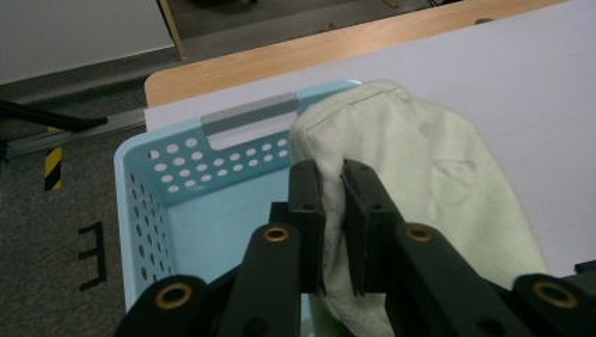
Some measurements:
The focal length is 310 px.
Distance of the light blue basket near (151,204) from the lens? Answer: 9.5 inches
Under 4.2 inches from the camera, the grey handle near (250,117)? Return a boolean. Answer: false
how far is it the surface at (541,34) to the light blue basket near (151,204) Answer: 22.6 inches
If I'm looking through this camera, how far away is the surface at (16,32)? Answer: 40.8 inches
Checking: how far is the surface at (333,236) from my camera right now? Answer: 3.5 inches
How far away does the surface at (86,176) sit from the point where this was shot? Answer: 39.8 inches
Which of the surface at (228,23) and the surface at (301,76) is at the front, depth-wise? Answer: the surface at (301,76)
what's the real distance the surface at (333,236) to the grey handle near (250,117) Answer: 7.0 inches
